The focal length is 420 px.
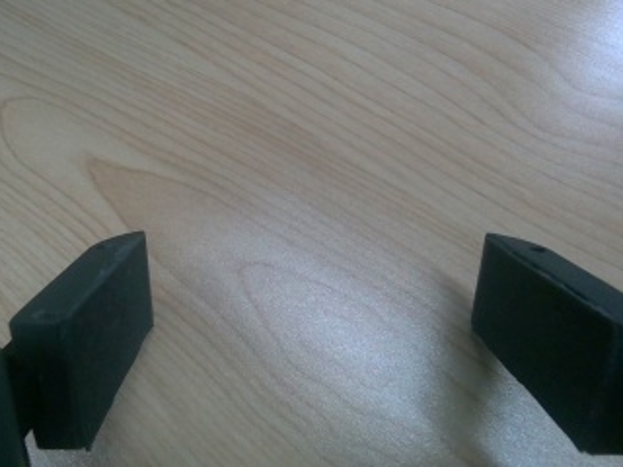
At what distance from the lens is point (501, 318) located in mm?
88

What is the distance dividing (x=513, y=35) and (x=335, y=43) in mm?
77

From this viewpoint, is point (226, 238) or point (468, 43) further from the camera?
point (468, 43)

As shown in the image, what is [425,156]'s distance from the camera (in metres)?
0.157

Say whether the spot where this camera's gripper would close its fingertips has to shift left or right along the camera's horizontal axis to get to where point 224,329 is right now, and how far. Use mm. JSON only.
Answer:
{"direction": "left", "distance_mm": 25}

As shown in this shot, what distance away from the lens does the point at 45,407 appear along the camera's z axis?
0.193 feet

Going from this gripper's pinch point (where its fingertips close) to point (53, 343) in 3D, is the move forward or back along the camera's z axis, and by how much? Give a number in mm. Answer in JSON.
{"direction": "back", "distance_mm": 56}

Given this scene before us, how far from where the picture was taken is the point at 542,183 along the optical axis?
0.154 m

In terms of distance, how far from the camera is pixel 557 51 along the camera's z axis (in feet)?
0.610

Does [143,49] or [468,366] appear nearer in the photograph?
[468,366]

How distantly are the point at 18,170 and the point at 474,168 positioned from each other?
16.5 cm

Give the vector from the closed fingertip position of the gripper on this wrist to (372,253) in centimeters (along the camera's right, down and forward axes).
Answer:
(2.0, 0.0, 2.5)

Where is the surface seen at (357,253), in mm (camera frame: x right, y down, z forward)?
(14, 7, 137)

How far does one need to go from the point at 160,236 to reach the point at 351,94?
0.093 metres

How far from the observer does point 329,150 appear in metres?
0.156

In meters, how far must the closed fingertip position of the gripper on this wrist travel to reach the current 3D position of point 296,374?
0.034

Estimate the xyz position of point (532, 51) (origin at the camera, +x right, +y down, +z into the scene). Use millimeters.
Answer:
(92, -77, 185)

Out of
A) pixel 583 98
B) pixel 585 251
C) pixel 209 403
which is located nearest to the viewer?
pixel 209 403

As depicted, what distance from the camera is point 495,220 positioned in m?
0.145

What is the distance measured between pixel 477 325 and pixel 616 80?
13.6cm

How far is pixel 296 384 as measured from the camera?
11.8cm

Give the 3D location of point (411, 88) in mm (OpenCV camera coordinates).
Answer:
(40, -58, 172)

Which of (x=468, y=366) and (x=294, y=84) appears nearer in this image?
(x=468, y=366)

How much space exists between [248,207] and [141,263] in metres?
0.060

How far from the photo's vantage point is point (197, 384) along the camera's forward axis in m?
0.116

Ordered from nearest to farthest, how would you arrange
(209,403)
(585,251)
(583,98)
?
(209,403) < (585,251) < (583,98)

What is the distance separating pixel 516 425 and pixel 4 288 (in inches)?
5.99
